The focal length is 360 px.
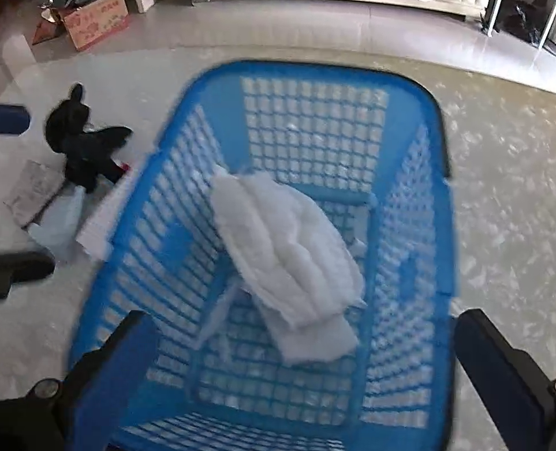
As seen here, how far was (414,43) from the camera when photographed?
119.2 centimetres

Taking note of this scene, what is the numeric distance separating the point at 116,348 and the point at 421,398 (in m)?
0.14

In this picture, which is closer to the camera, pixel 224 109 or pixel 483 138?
pixel 224 109

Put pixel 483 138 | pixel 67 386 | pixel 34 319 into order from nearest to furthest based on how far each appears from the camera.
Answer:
1. pixel 67 386
2. pixel 34 319
3. pixel 483 138

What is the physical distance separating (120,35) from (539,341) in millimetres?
1817

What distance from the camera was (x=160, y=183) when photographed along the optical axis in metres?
0.22

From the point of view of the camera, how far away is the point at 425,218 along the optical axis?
19.2cm

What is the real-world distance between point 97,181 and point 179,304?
0.20m

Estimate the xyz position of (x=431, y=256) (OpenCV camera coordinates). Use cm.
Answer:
(8.0, 1.7, 17.3)

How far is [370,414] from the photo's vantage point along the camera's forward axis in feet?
0.74

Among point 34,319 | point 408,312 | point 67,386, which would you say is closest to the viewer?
point 67,386

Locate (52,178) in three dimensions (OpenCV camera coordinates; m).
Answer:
(-0.288, -0.055, 0.381)

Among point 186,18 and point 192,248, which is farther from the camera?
point 186,18

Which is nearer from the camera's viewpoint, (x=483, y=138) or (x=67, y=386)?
(x=67, y=386)

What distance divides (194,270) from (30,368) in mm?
229

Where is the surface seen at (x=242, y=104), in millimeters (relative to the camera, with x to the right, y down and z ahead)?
(-30, -97, 274)

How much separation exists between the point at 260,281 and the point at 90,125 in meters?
0.38

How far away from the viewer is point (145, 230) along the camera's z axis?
0.21 metres

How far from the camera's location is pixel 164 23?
54.69 inches

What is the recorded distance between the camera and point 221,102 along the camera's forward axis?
26.4 cm

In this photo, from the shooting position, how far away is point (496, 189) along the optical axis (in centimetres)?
33.5

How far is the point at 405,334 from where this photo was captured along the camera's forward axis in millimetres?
194

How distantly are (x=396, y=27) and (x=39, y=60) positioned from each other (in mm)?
1782
